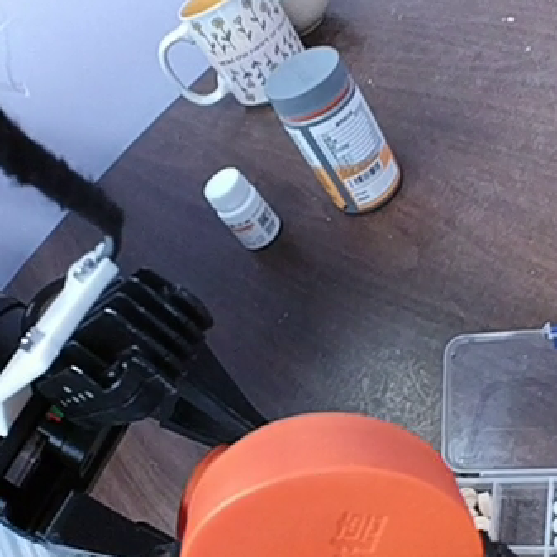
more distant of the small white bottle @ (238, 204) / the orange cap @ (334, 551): the small white bottle
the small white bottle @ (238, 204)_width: 3.2 cm
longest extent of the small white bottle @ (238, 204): 6.4 cm
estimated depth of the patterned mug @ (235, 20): 46.1 cm
